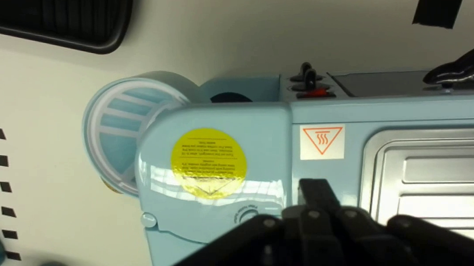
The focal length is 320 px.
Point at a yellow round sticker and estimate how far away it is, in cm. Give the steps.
Pixel: (208, 162)
Edges: (185, 134), (232, 193)
Apparent size = √((232 - 185)² + (193 - 134)²) = 75 px
True size ≈ 6.4 cm
Depth = focal length × true size / apparent size = 320 × 6.4 / 75 = 27.3 cm
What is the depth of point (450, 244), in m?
0.107
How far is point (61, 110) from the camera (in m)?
0.482
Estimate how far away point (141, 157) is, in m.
0.277
